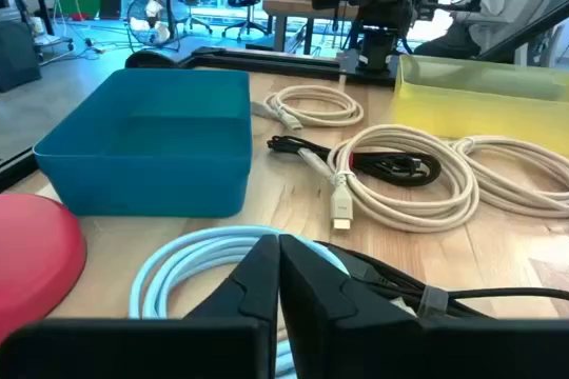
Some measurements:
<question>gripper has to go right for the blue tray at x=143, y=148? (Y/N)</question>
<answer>N</answer>
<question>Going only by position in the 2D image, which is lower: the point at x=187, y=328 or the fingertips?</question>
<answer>the point at x=187, y=328</answer>
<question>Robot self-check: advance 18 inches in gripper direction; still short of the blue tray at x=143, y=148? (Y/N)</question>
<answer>N</answer>
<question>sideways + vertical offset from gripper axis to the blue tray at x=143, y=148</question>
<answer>5.5 inches left; 1.5 inches down</answer>
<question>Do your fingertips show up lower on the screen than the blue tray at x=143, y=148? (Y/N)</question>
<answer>Y</answer>
